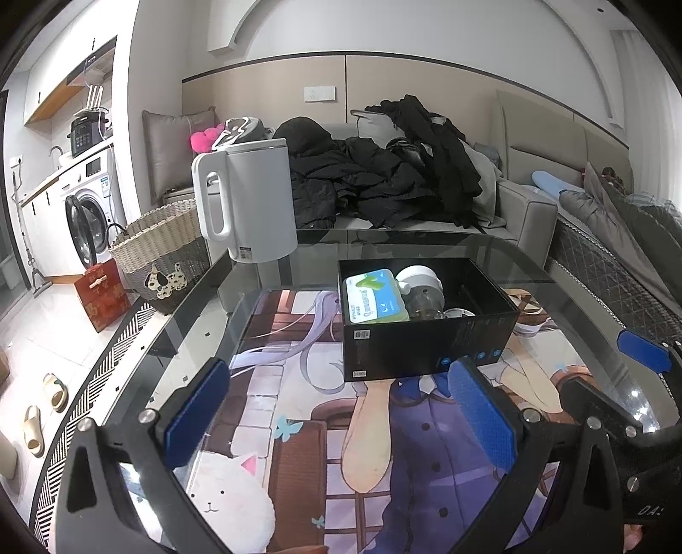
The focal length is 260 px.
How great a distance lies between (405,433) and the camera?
18.8cm

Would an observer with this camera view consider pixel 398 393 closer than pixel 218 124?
Yes

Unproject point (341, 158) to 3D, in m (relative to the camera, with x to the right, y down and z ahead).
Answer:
(0.009, -0.522, 1.005)

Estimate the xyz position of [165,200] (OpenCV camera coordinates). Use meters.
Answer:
(-0.880, -0.419, 1.069)

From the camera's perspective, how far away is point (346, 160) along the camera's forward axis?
1.004 meters

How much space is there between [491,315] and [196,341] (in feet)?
1.079

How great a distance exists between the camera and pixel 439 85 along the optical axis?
1089mm

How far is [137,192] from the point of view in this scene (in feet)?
3.057

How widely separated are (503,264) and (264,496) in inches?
21.05

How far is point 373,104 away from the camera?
1184 mm

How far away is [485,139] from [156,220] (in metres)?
1.856

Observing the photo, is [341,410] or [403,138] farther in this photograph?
[403,138]

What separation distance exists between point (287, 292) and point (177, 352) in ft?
0.579

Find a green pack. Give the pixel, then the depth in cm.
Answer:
[373,296], 23.3 cm

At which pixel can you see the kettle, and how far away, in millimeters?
(252, 200), 414 millimeters

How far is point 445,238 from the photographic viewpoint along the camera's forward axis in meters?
0.571

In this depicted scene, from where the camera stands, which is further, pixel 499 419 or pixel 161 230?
pixel 161 230

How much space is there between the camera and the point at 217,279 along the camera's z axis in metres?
0.419

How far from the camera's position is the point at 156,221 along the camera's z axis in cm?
101.1
